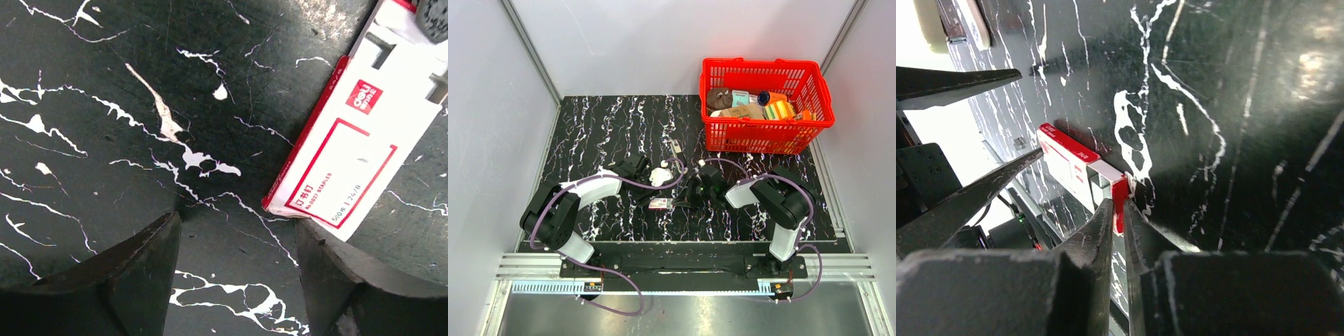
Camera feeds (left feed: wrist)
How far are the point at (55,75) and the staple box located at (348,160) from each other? ~12.3cm.
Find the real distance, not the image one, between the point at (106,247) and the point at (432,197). ~15.8cm.
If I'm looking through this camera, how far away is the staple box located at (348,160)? ~12.5cm.
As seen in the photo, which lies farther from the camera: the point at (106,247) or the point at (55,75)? The point at (106,247).
